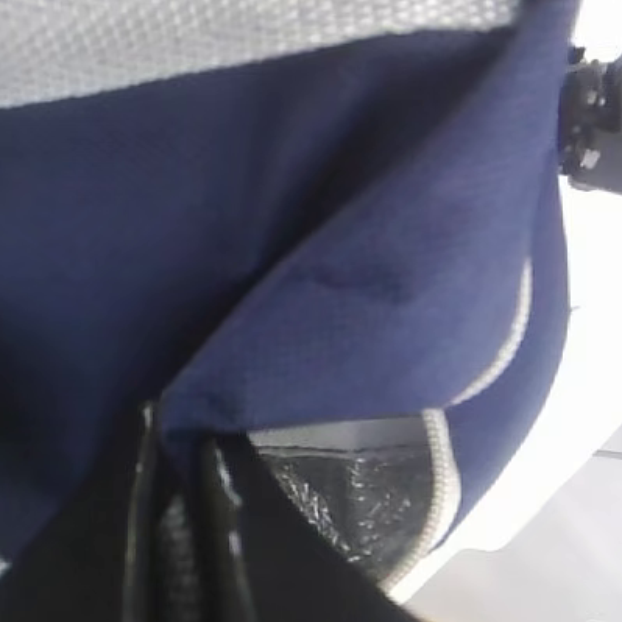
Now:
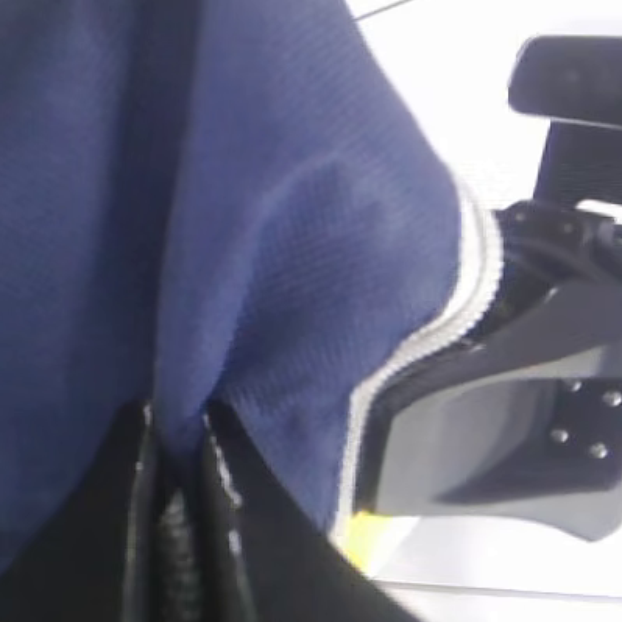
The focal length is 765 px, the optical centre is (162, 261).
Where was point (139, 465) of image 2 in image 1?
on the gripper
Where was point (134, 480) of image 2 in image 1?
on the gripper
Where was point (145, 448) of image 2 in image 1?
on the gripper
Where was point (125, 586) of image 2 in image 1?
on the gripper
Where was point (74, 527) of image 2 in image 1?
on the gripper
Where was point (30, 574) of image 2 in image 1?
on the gripper
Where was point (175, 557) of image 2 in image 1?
on the gripper
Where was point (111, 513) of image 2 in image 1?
on the gripper
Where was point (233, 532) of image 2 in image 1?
on the gripper
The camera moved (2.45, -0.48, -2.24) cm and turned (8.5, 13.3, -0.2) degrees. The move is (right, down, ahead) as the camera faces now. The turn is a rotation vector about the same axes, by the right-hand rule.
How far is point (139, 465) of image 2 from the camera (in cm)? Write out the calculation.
In image 1: it moves with the camera, so can't triangulate
Depth by eye ≈ 9.6 cm
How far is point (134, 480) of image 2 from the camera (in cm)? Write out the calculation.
In image 1: it moves with the camera, so can't triangulate
Depth by eye ≈ 9.2 cm
